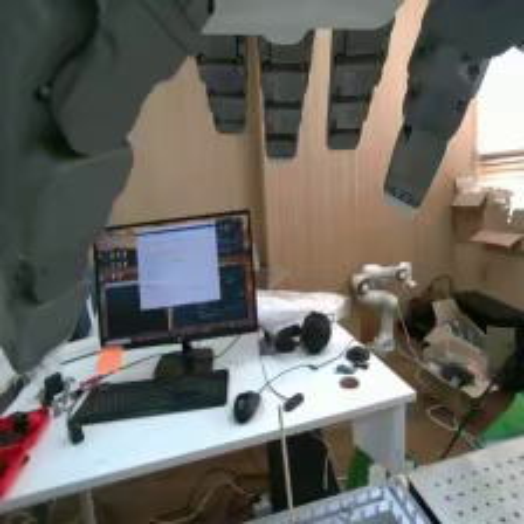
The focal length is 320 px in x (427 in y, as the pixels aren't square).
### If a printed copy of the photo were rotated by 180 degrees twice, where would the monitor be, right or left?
Left.

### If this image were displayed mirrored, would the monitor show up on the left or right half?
Right.

